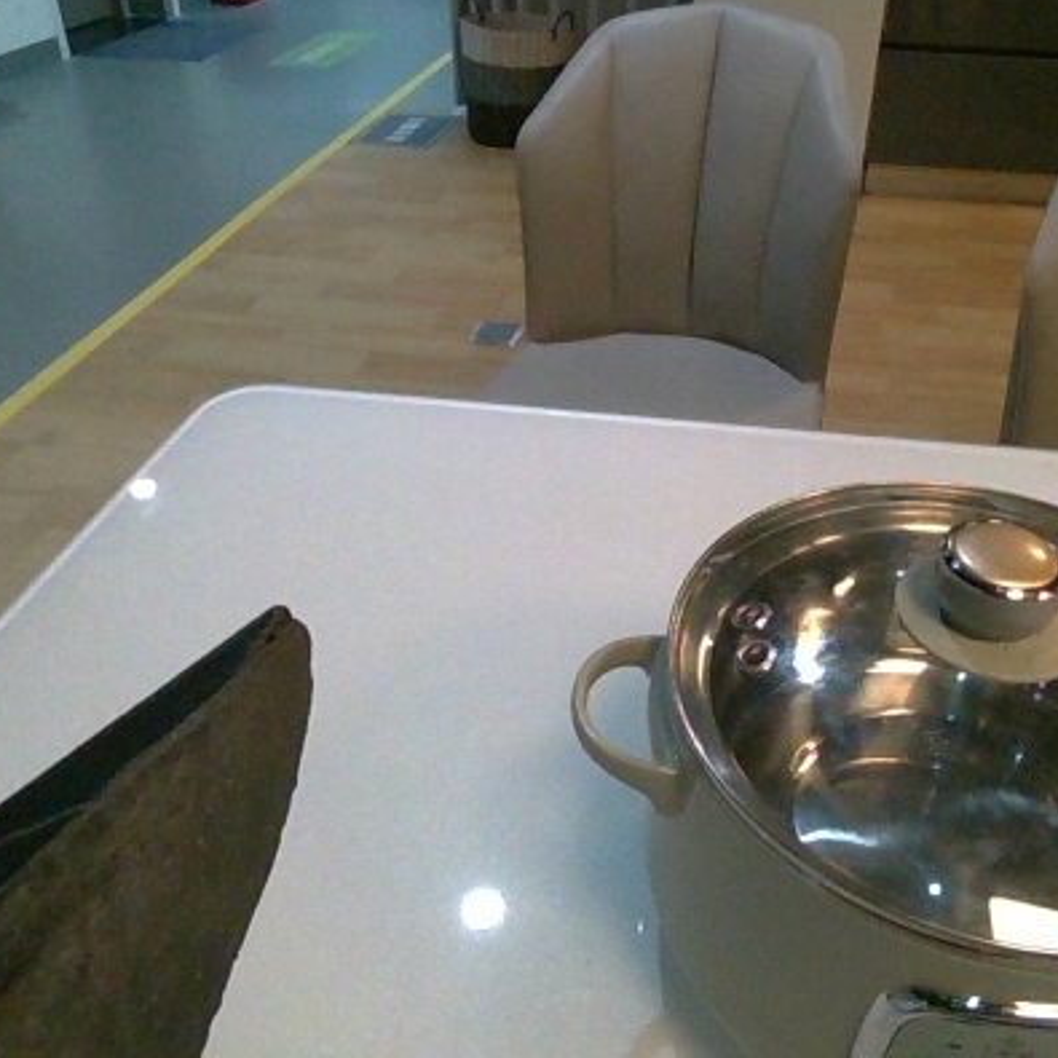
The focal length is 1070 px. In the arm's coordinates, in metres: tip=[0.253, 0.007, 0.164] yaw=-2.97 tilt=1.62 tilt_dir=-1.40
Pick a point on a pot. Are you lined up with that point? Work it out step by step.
Pot: at (786, 925)
Going straight down, the gripper lands: below the picture
Error right in the picture ≈ 0.042 m
Error up in the picture ≈ 0.148 m
Picture right, in the arm's axes = (cos(yaw), sin(yaw)) = (cos(-2.97), sin(-2.97)) = (-0.985, -0.171)
Picture up, in the arm's axes = (-sin(yaw), cos(yaw)) = (0.171, -0.985)
Move = error right * picture right + error up * picture up = 0.042 * (-0.985, -0.171) + 0.148 * (0.171, -0.985) = (-0.016, -0.153) m
Target = tip + move = (0.253, 0.007) + (-0.016, -0.153) = (0.237, -0.146) m
Length of the move = sqrt((-0.016)^2 + (-0.153)^2) = 0.154 m
Lined up (within 0.02 m)? 0.154 >= 0.02, so no
